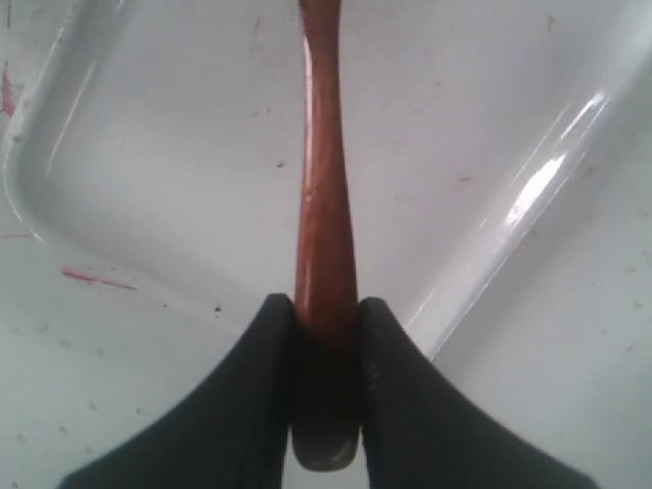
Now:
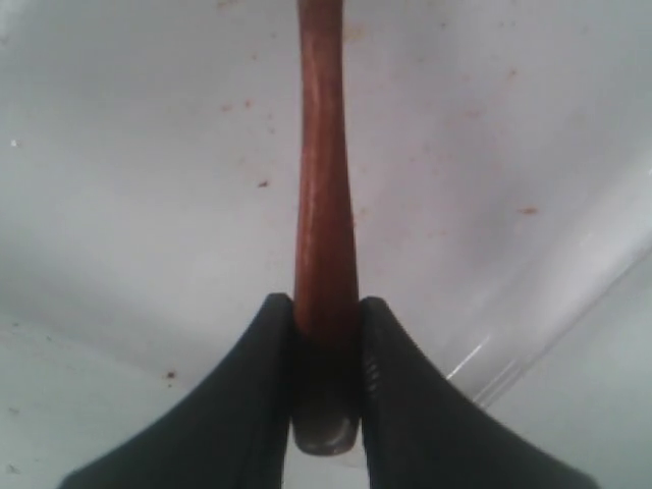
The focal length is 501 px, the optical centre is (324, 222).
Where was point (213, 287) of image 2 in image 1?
[248, 245]
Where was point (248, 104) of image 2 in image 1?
[268, 112]
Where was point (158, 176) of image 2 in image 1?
[210, 164]
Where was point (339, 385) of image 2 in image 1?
moved
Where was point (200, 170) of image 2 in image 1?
[238, 159]
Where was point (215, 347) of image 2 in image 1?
[250, 293]
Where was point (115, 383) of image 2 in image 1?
[178, 324]
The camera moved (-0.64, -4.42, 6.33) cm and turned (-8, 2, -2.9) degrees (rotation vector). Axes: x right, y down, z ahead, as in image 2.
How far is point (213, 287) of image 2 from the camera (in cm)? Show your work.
In image 1: (248, 245)
Lens distortion: small
Without the rotation = (248, 245) rotated by (8, -2, 2.9) degrees = (230, 170)
Parallax in y = 170 - 287 = -117 px
Pixels from centre = 170 - 222 = -52 px
Depth = (focal length * move down - pixels from centre * move ahead) / parallax = (501 * (-4.42) - (-52) * 6.33) / (-117) = (-2214.42 - (-329.16)) / (-117) = -1885.26 / (-117) = 16.1 cm
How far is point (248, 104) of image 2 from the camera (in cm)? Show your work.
In image 1: (268, 112)
Lens distortion: small
Without the rotation = (268, 112) rotated by (8, -2, 2.9) degrees = (255, 32)
Parallax in y = 32 - 104 = -72 px
Pixels from centre = 32 - 222 = -190 px
Depth = (focal length * move down - pixels from centre * move ahead) / parallax = (501 * (-4.42) - (-190) * 6.33) / (-72) = (-2214.42 - (-1202.7)) / (-72) = -1011.72 / (-72) = 14.1 cm
